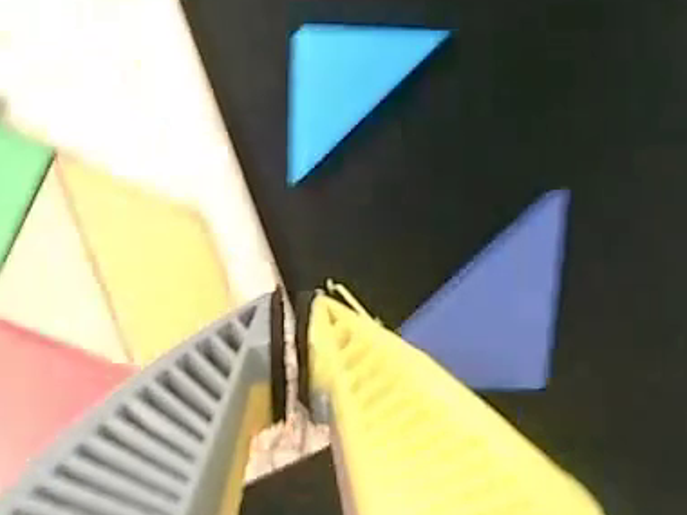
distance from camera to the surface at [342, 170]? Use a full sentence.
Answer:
The camera is separated from the surface at [342, 170] by 193 millimetres.
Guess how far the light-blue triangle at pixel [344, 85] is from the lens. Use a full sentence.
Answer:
In this image, the depth of the light-blue triangle at pixel [344, 85] is roughly 190 millimetres.
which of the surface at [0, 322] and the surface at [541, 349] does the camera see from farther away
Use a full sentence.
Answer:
Of the two, the surface at [0, 322] and the surface at [541, 349], the farther is the surface at [541, 349].
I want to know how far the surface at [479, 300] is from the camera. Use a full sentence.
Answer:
By my estimate, the surface at [479, 300] is 200 millimetres from the camera.
